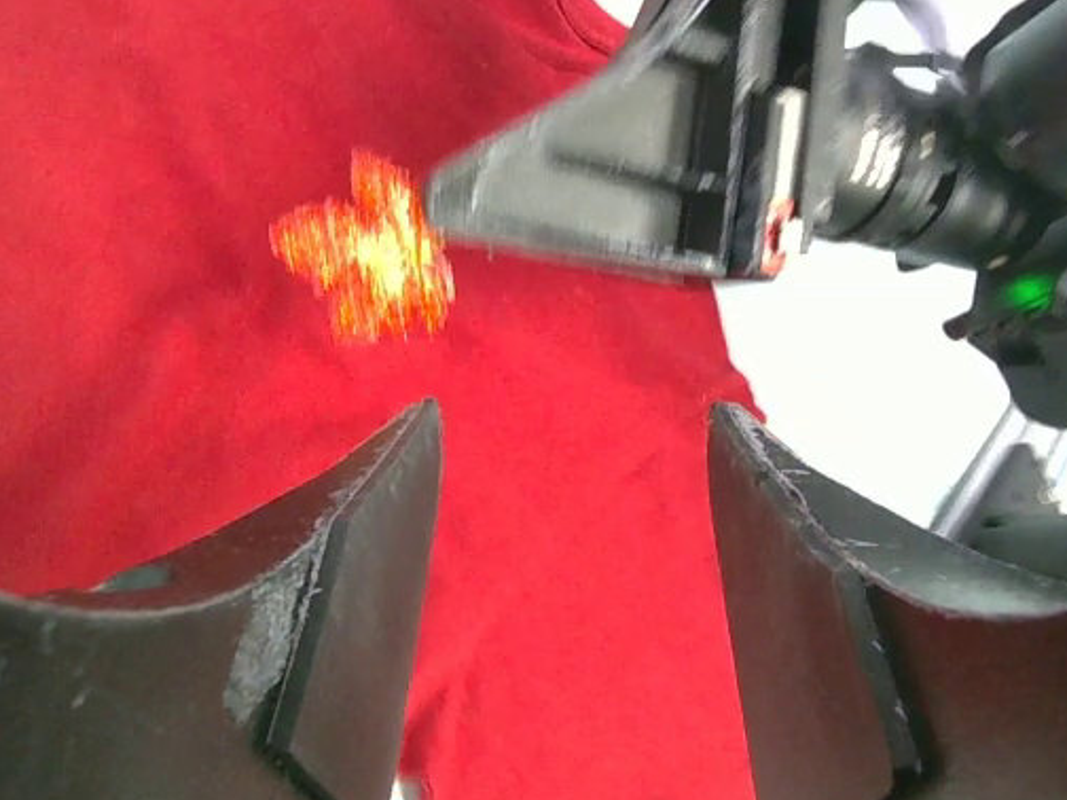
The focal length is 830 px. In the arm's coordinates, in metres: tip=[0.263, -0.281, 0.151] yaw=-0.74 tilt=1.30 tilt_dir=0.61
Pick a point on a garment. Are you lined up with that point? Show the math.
Garment: at (153, 47)
Where the gripper would land if it went straight down: (298, 504)
Offset right in the image ≈ -0.063 m
Offset up in the image ≈ 0.139 m
Image right, in the arm's axes = (cos(yaw), sin(yaw)) = (cos(-0.74), sin(-0.74)) = (0.738, -0.674)
Image up, in the arm's axes = (-sin(yaw), cos(yaw)) = (0.674, 0.738)
Move = offset right × image right + offset up × image up = -0.063 × (0.738, -0.674) + 0.139 × (0.674, 0.738) = (0.047, 0.145) m
New position = tip + move = (0.263, -0.281) + (0.047, 0.145) = (0.310, -0.136) m
Distance to move = √(0.047² + 0.145²) = 0.152 m
Lined up (within 0.02 m)? 0.152 ≥ 0.02, so no
